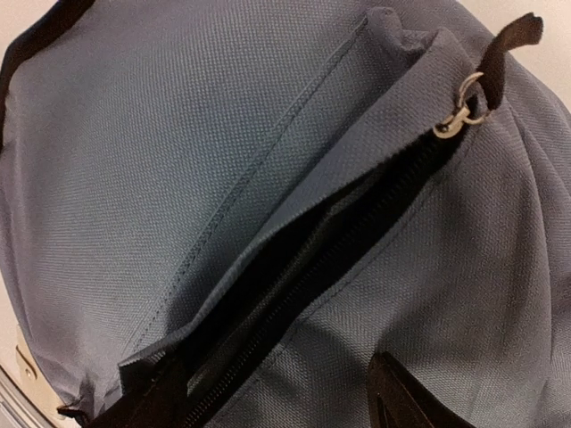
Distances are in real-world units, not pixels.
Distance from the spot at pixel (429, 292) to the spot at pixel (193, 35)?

roughly 11.8 centimeters

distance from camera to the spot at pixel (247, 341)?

roughly 9.3 centimeters

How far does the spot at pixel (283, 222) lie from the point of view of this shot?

roughly 8.1 centimeters

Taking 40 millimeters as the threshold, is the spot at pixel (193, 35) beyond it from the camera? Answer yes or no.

yes

